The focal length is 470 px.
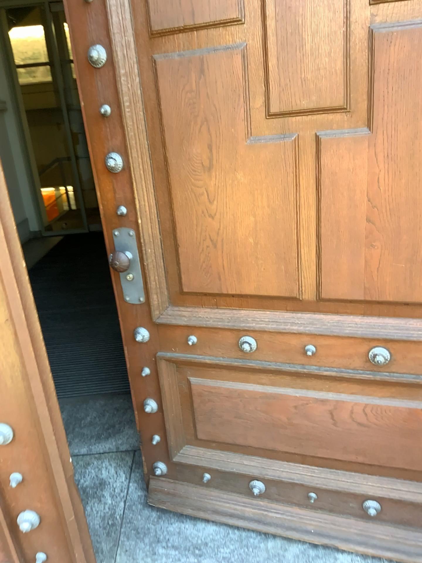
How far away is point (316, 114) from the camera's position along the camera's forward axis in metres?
1.24

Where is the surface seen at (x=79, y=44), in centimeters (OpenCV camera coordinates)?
(-38, -68, 139)

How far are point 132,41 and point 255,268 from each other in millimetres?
743

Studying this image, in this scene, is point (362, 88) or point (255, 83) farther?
point (255, 83)

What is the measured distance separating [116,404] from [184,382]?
1062mm

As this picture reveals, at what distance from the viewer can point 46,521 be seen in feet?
4.28

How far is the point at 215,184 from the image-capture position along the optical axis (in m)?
1.40

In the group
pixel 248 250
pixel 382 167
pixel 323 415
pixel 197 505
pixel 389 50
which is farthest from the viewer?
pixel 197 505

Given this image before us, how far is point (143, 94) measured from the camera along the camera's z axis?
1.39 metres

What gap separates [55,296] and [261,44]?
3494 millimetres

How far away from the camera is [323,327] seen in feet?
4.74

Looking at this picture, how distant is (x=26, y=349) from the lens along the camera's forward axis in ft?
3.67

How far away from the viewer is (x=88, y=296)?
4.30 meters

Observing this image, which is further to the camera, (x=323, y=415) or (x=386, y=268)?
(x=323, y=415)

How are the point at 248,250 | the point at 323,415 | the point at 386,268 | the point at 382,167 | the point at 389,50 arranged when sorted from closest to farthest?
the point at 389,50
the point at 382,167
the point at 386,268
the point at 248,250
the point at 323,415

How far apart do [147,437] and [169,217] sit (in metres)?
0.91

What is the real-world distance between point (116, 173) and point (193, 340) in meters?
0.61

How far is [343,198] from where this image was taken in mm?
1293

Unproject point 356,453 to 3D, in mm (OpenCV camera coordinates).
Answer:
(485, 590, 1568)

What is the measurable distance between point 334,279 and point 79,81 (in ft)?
3.17

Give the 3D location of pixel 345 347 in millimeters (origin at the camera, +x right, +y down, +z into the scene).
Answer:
(409, 219, 1431)

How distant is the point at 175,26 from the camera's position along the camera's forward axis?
4.23 ft

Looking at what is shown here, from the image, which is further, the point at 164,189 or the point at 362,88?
the point at 164,189
